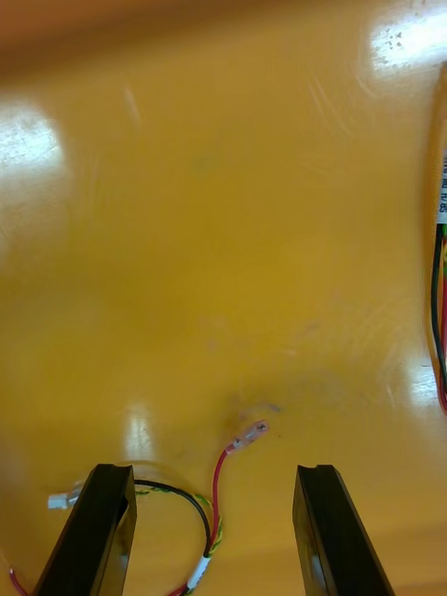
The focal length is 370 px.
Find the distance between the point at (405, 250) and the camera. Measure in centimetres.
Around 12.8 cm
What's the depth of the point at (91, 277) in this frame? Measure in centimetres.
Around 13.0 cm
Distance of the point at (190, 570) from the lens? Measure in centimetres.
Around 18.0 cm
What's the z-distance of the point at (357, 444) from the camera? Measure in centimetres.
Around 15.5 cm
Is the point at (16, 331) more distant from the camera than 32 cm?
No
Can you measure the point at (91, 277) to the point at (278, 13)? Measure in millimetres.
Around 101 mm
